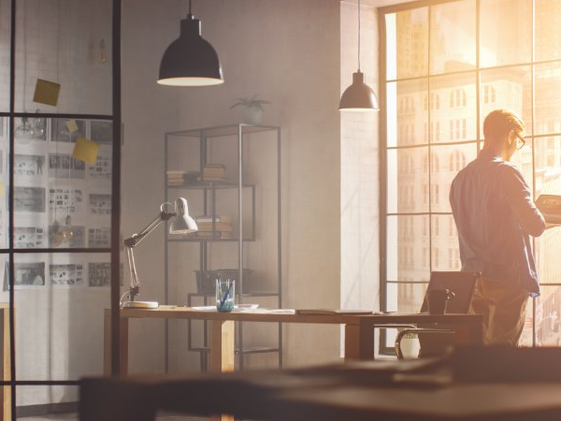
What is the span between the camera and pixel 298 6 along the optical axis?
8.03m

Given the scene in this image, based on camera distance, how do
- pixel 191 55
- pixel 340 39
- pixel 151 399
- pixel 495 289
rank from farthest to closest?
pixel 340 39, pixel 191 55, pixel 495 289, pixel 151 399

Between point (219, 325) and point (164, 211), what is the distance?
901 millimetres

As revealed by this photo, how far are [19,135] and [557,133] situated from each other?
3550mm

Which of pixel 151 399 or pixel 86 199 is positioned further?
pixel 86 199

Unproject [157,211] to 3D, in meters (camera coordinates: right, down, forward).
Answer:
(-1.04, 0.01, 8.77)

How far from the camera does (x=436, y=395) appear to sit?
135cm

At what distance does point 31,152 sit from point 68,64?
49 centimetres

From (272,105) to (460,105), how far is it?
5.14 feet

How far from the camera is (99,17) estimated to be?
5.36 metres

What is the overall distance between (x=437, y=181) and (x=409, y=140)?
0.42 meters

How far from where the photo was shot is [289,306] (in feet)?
26.3

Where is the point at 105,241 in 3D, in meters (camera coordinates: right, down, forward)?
(-0.90, 0.16, 5.30)

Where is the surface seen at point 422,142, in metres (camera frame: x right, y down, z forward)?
(1.06, -0.51, 7.67)

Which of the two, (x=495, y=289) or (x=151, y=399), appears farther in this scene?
(x=495, y=289)

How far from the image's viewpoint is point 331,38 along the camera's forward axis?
777cm

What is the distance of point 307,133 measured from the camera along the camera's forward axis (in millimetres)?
7962

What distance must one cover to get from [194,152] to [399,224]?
6.64 ft

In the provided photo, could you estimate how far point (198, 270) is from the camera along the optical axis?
8.35 m

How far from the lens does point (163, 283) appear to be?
8805 mm

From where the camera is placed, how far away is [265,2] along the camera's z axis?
8325mm

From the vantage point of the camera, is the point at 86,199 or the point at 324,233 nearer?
the point at 86,199

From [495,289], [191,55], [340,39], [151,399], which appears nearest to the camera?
[151,399]
